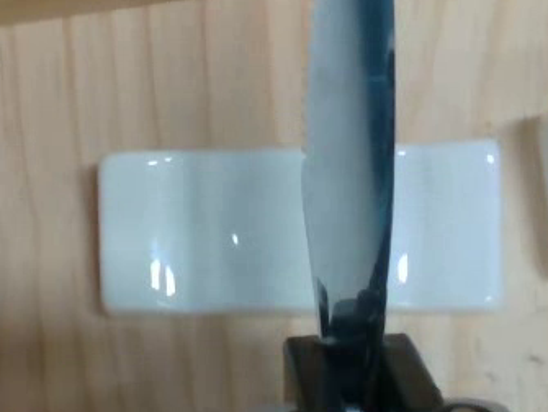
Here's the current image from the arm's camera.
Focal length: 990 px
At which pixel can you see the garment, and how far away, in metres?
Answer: I'd need a view that shows the garment, and this one doesn't.
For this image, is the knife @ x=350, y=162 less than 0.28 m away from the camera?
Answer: yes
